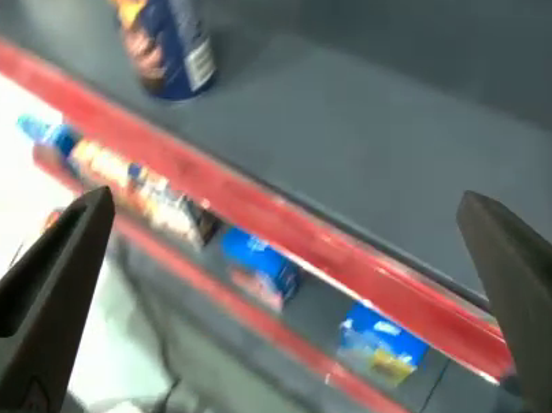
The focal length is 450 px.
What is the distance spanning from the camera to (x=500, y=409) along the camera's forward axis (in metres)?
0.584

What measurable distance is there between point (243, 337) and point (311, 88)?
2.711 feet

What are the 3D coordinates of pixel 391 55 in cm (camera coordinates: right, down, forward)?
(9.5, -12.5, 37.7)

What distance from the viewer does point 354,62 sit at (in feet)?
1.235

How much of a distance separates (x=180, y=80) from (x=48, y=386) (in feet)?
0.977

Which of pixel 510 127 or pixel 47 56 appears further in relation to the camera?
pixel 47 56

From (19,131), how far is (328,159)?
75.2 centimetres

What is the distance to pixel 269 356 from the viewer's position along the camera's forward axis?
41.04 inches

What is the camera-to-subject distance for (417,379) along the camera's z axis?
0.612 meters

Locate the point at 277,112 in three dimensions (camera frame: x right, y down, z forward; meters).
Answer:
(0.001, -0.074, 0.356)

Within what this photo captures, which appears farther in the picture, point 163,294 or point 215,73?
point 163,294

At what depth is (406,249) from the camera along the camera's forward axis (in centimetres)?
28.6

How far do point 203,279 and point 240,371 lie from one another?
407 millimetres

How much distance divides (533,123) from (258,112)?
20.1 cm

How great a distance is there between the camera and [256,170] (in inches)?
12.94

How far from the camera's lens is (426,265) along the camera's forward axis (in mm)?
279

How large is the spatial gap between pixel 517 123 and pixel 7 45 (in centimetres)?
46.4

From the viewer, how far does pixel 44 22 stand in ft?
1.468

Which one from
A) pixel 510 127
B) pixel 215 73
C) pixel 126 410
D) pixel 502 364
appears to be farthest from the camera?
pixel 126 410

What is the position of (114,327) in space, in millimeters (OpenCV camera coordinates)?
(-434, 326, 1173)

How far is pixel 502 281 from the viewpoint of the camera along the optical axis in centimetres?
10.4

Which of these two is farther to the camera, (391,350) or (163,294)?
(163,294)

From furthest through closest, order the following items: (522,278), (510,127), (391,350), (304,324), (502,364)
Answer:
1. (304,324)
2. (391,350)
3. (510,127)
4. (502,364)
5. (522,278)
